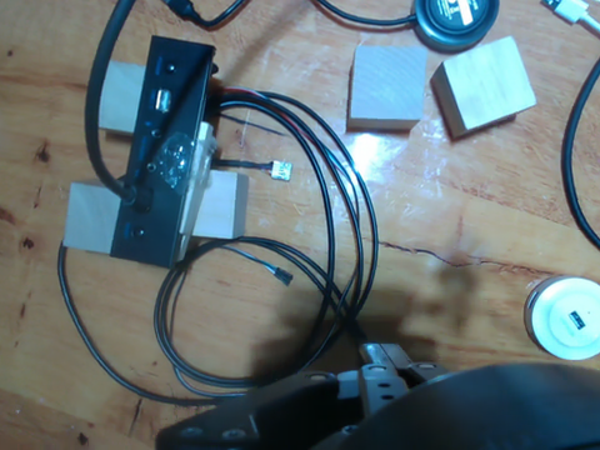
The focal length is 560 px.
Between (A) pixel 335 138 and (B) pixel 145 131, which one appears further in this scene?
(A) pixel 335 138

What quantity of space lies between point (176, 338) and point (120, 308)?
0.052m

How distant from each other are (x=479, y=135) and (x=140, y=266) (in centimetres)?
28.4

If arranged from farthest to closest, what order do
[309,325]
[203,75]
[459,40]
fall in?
[309,325]
[459,40]
[203,75]

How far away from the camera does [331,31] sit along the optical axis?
0.438 meters

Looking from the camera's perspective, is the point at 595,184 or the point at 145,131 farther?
the point at 595,184

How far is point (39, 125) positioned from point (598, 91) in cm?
43.3

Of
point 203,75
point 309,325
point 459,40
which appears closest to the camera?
point 203,75

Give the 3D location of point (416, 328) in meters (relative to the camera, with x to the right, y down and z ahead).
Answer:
(0.090, 0.080, 0.440)

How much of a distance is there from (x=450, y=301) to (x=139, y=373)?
0.254 meters

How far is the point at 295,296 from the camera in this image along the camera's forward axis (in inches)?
17.52

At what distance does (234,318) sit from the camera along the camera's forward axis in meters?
0.449

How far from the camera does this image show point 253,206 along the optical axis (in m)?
0.445

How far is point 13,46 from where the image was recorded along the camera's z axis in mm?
455

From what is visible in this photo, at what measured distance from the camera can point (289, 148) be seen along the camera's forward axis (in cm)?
44.2

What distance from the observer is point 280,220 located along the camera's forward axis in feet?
1.456

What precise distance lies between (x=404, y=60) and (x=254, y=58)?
0.122 meters

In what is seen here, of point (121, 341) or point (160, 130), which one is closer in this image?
point (160, 130)

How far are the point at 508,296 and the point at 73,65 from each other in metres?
0.387

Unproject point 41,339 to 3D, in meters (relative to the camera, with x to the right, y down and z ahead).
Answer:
(-0.212, 0.094, 0.461)

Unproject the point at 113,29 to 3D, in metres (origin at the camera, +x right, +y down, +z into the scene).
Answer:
(-0.077, -0.081, 0.232)

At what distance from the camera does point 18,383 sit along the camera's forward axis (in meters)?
0.463

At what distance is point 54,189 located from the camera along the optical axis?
1.496 ft
